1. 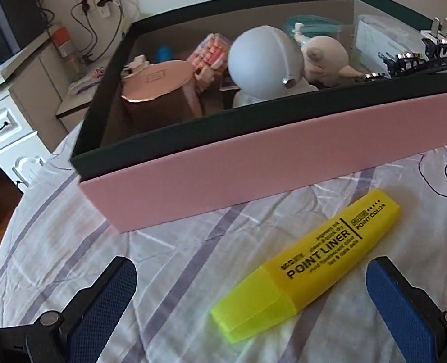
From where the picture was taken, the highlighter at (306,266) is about 10.7 centimetres away.
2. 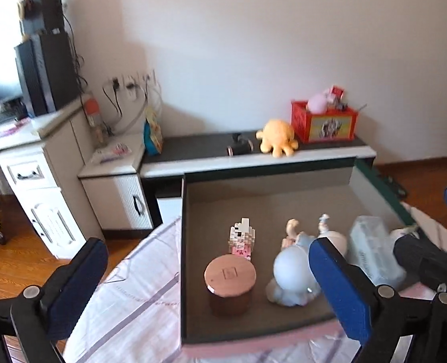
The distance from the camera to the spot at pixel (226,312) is 21.3 centimetres.
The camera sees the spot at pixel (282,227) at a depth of 31.8 centimetres.
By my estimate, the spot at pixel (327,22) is 105.8 centimetres from the camera.
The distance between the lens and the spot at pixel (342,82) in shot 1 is 18.4 centimetres.
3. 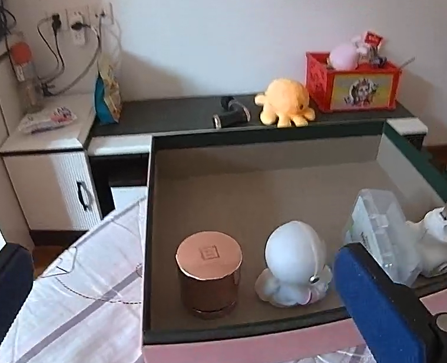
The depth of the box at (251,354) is 21.8 centimetres.
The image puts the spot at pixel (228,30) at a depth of 124.8 centimetres.
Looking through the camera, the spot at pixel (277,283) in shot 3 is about 25.3 centimetres away.
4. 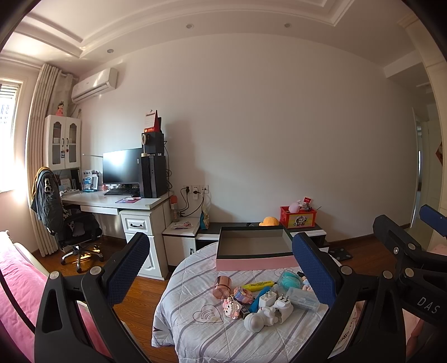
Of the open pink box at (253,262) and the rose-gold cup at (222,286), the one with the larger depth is the open pink box.
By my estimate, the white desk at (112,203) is 128.3 centimetres from the camera.
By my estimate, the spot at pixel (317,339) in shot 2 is 18.9 centimetres from the camera.
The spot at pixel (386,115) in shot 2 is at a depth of 139.8 centimetres.
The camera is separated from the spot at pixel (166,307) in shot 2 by 23.0 centimetres.
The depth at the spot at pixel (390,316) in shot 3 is 7.8 centimetres.
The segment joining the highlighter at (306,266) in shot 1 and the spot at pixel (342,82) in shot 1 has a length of 14.5 centimetres.
